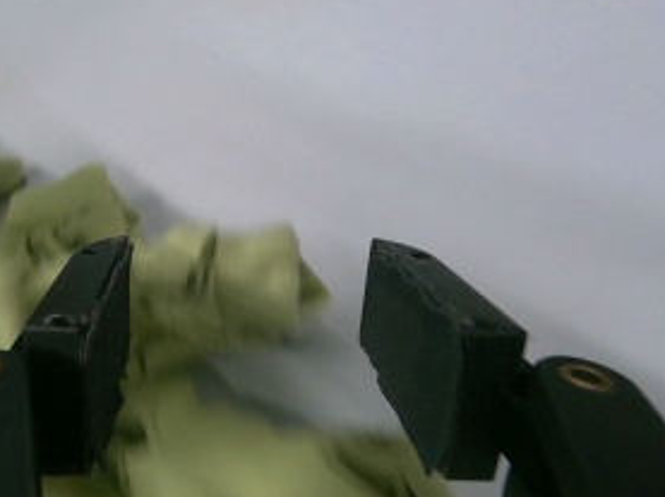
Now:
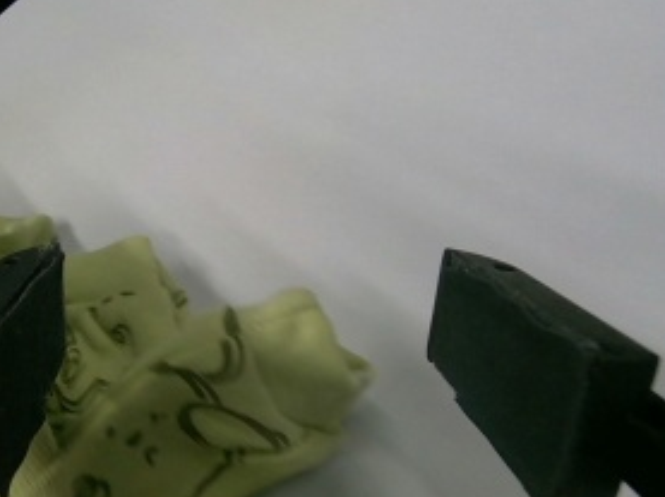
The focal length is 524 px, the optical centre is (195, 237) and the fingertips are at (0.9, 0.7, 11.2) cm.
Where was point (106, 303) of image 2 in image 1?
[66, 224]
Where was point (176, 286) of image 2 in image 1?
[128, 208]
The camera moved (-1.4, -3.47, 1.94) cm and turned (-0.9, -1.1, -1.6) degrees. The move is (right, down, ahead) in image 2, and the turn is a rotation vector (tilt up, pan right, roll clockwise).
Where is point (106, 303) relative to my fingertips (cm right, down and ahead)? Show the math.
In image 1: (66, 224)
Lens distortion: small
Corrected for the turn = (66, 224) rotated by (0.9, 1.1, 1.6) degrees = (77, 212)
Parallax in y = 212 - 303 = -91 px
Pixels from centre = 212 - 237 = -25 px
Depth = (focal length · move down - pixels from centre · move ahead) / parallax = (524 · (-3.47) - (-25) · 1.94) / (-91) = (-1818.28 - (-48.5)) / (-91) = -1769.78 / (-91) = 19.4 cm
Right of the camera = (x - centre x) · depth / focal length = (106 - 195) · 19.4 / 524 = -3.3 cm
Down from the camera = (y - centre y) · depth / focal length = (303 - 237) · 19.4 / 524 = 2.4 cm
From the fingertips = (right, down, depth) - fingertips = (-3.3, 2.4, 19.4) - (0.9, 0.7, 11.2) = (-4.2, 1.7, 8.2) cm
Between the fingers? no
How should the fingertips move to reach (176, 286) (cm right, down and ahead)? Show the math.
In image 1: (128, 208)
Lens distortion: small
Corrected for the turn = (128, 208) rotated by (0.9, 1.1, 1.6) degrees = (139, 198)
Parallax in y = 198 - 286 = -88 px
Pixels from centre = 198 - 237 = -39 px
Depth = (focal length · move down - pixels from centre · move ahead) / parallax = (524 · (-3.47) - (-39) · 1.94) / (-88) = (-1818.28 - (-75.66)) / (-88) = -1742.62 / (-88) = 19.8 cm
Right of the camera = (x - centre x) · depth / focal length = (176 - 195) · 19.8 / 524 = -0.7 cm
Down from the camera = (y - centre y) · depth / focal length = (286 - 237) · 19.8 / 524 = 1.9 cm
From the fingertips = (right, down, depth) - fingertips = (-0.7, 1.9, 19.8) - (0.9, 0.7, 11.2) = (-1.6, 1.2, 8.6) cm
Between the fingers? no
